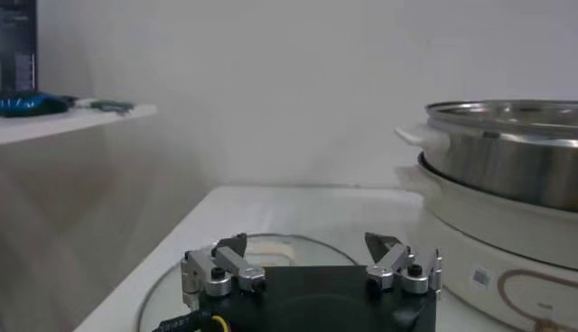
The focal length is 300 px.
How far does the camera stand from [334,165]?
73.4 centimetres

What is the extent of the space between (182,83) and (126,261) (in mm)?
582

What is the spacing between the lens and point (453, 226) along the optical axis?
0.348m

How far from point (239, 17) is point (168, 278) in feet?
1.818

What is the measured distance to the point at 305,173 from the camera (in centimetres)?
75.0

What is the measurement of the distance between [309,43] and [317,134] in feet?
0.673

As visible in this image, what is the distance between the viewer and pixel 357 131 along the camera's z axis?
70.1 cm

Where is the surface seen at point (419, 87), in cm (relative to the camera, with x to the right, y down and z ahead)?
(28.7, -18.4, 65.3)

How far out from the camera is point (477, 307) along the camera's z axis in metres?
0.335

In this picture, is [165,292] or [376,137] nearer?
[165,292]

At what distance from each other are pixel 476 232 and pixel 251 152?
1.767 ft

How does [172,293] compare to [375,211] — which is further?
[375,211]

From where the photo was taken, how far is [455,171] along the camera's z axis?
332mm

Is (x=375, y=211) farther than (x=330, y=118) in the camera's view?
No

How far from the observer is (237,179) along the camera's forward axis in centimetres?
78.2

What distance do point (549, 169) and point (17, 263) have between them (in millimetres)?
1379

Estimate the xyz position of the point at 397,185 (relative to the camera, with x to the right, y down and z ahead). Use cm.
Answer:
(26.5, 3.5, 72.4)

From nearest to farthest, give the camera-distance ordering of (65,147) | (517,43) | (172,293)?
(172,293) → (517,43) → (65,147)

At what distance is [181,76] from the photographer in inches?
28.49

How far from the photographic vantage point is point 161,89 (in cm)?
74.1

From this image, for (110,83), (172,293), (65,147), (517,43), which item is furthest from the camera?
(65,147)

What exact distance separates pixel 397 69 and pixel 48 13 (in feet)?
2.772

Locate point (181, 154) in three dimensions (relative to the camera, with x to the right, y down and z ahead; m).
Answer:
(-0.282, -0.043, 0.785)
